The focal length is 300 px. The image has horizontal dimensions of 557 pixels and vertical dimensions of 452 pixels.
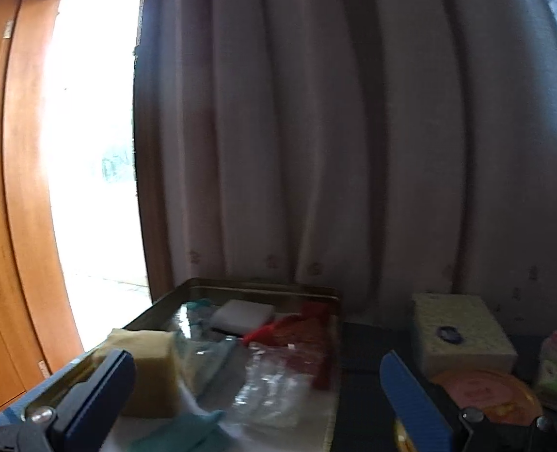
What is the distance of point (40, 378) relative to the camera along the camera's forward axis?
2.452ft

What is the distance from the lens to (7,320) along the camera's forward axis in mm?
662

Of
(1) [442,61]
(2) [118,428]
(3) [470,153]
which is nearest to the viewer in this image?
(2) [118,428]

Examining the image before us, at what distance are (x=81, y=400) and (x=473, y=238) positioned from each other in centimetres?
36.2

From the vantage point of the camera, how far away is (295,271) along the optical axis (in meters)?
0.354

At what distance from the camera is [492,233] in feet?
0.905

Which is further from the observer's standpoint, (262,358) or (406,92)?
(406,92)

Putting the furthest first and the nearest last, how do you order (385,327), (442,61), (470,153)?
1. (385,327)
2. (470,153)
3. (442,61)

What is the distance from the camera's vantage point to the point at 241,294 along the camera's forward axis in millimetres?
354

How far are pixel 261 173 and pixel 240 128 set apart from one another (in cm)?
5.6

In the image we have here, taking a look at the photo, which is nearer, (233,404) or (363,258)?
(233,404)

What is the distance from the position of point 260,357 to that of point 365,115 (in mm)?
253

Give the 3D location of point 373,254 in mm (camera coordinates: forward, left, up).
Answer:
(324, -107, -30)

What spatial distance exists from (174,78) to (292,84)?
191 millimetres

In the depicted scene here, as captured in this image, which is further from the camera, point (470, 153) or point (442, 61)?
point (470, 153)

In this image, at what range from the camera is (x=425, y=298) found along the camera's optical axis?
28.9 cm

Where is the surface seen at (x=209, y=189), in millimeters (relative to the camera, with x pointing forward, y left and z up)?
(341, 80, 44)

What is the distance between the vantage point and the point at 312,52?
25.9 centimetres

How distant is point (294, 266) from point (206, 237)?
0.113 m

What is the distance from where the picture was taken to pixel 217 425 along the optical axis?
0.169 metres

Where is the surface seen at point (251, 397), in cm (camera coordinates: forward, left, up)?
(18.4, 1.8, -12.0)

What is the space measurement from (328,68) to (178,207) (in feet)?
0.929

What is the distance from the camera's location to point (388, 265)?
0.318 meters
